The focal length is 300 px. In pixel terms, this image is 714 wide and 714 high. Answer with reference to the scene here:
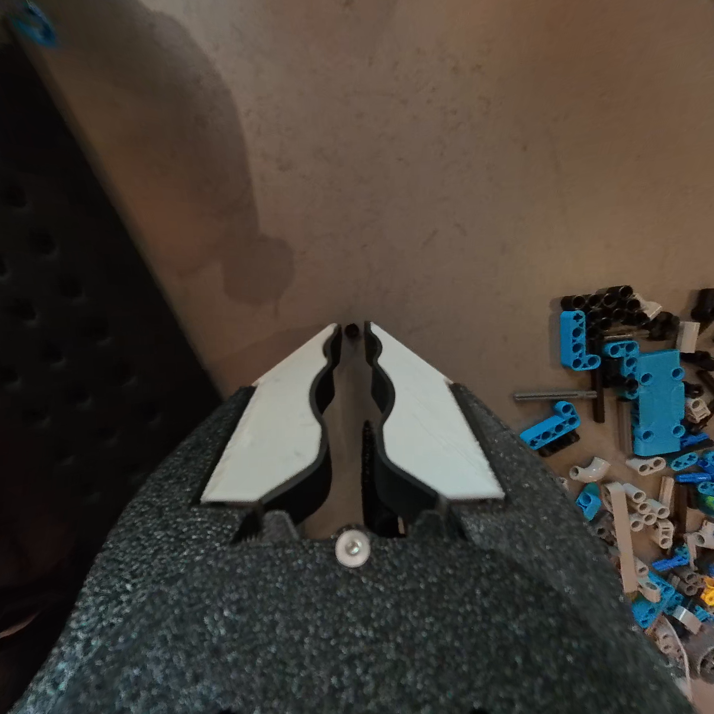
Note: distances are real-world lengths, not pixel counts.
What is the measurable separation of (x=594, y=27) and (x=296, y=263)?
0.582 feet

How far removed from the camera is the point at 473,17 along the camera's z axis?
0.139 meters

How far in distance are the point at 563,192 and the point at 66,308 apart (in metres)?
0.244

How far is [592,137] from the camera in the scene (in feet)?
0.483

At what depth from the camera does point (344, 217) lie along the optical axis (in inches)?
5.97

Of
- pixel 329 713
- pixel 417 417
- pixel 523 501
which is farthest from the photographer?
pixel 417 417

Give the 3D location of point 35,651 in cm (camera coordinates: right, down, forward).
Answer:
(-19.8, 18.1, 18.5)

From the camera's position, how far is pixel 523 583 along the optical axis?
0.155ft

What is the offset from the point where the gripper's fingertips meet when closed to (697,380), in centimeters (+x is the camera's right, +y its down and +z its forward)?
(18.9, 2.8, 1.3)

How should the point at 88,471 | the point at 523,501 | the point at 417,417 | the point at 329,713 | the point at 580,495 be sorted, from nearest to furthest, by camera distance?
the point at 329,713, the point at 523,501, the point at 417,417, the point at 88,471, the point at 580,495

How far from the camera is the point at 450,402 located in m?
0.087

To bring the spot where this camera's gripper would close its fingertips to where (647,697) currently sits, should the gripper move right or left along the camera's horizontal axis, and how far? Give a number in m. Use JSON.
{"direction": "right", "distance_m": 0.039}

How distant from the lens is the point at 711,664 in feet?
0.595

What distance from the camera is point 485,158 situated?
148mm

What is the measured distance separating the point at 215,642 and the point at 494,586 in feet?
0.137

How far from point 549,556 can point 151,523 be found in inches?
2.96

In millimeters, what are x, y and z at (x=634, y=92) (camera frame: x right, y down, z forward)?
(134, -127, 144)

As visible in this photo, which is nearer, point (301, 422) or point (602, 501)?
point (301, 422)

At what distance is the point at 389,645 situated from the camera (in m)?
0.041

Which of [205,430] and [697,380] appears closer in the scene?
[205,430]

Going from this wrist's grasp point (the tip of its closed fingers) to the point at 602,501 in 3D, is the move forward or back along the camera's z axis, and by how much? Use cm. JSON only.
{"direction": "forward", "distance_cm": 2.4}

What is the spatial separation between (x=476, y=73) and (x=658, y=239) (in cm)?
12.4

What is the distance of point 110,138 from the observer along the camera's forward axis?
0.472 feet

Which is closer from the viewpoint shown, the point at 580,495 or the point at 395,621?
the point at 395,621

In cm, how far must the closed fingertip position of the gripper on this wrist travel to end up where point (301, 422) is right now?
8.0

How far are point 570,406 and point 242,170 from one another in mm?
208

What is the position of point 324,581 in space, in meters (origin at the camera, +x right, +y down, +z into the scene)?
(-0.005, 0.036, 0.047)
